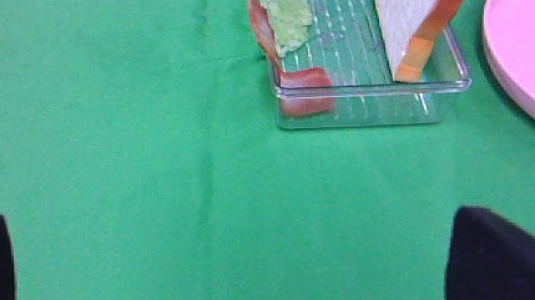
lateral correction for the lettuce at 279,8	right by 0.05 m
